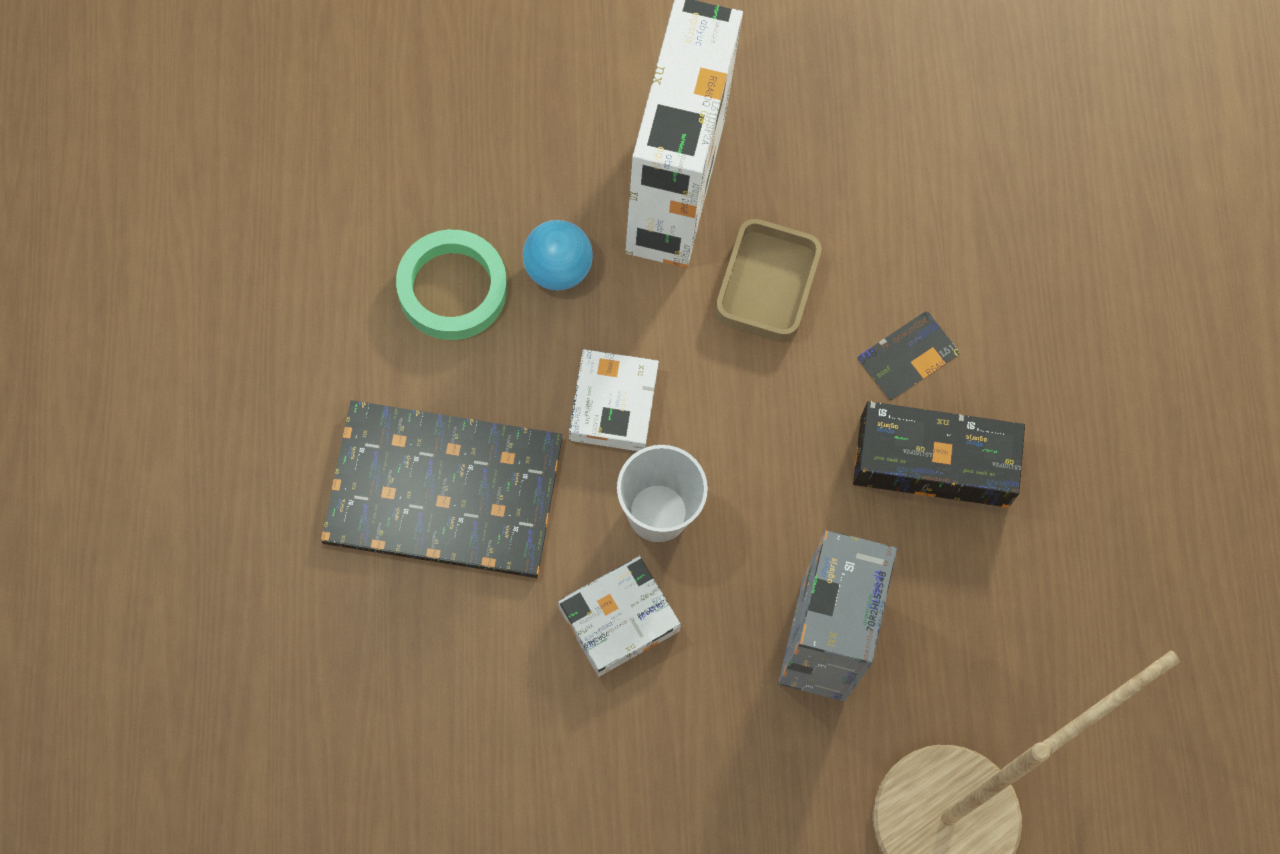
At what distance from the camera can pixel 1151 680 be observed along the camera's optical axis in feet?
5.441

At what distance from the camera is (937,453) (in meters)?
1.886

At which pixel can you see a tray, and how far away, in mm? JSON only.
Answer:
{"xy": [768, 280], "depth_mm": 1982}

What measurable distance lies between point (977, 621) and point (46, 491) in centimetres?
87.0

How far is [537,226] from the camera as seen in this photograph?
1.943m

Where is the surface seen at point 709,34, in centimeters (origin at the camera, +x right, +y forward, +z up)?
(6.2, 182.2, 35.0)

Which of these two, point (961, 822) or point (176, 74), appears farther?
point (176, 74)

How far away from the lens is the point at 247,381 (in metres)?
1.933

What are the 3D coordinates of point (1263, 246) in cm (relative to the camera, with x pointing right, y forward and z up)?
(61.6, 201.6, 17.8)

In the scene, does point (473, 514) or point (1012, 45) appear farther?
point (1012, 45)

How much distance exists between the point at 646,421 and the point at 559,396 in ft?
0.302

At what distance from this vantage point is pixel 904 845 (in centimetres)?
180.6

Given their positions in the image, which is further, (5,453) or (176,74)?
(176,74)

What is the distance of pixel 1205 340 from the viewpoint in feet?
6.503

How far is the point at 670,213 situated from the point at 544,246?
128 mm

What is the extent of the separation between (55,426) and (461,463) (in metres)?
0.383

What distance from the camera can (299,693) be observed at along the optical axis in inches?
72.55

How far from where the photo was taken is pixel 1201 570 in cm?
191.0
